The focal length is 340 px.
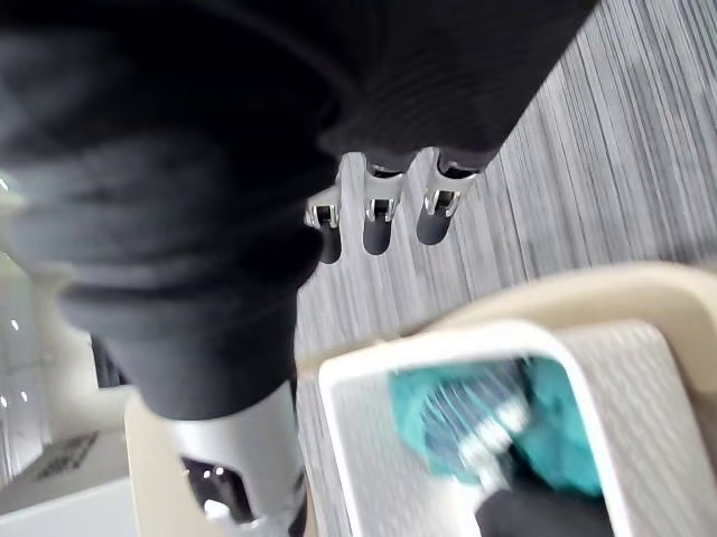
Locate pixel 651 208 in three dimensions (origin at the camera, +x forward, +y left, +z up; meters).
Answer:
(0.496, -0.446, 0.111)

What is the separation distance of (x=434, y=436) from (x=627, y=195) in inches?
18.99

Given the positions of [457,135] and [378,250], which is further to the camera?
[378,250]

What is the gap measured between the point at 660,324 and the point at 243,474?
0.743 feet

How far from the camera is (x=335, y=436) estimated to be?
0.36 m

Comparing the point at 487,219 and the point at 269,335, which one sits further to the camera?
the point at 487,219

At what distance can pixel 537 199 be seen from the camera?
1.974 ft

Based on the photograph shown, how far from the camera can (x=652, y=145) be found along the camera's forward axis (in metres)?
0.49

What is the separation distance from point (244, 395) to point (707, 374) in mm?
234

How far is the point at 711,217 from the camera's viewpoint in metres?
0.45

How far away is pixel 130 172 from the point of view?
0.139 ft

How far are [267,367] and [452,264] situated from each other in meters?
0.73

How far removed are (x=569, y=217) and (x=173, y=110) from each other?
2.180 ft

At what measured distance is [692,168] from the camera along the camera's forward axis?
0.46 meters

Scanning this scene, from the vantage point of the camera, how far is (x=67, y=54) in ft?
0.11

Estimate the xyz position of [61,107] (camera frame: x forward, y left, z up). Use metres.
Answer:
(0.037, 0.032, 0.020)

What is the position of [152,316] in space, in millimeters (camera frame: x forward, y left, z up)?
(55, 32, -5)

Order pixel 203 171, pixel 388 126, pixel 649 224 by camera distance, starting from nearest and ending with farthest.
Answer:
pixel 203 171 < pixel 388 126 < pixel 649 224

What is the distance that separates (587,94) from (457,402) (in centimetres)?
54.2

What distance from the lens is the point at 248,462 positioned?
0.07 m

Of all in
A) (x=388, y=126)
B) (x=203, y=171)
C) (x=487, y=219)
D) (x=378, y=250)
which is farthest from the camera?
(x=487, y=219)

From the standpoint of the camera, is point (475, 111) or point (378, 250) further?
point (378, 250)

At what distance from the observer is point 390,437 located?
37.8 cm
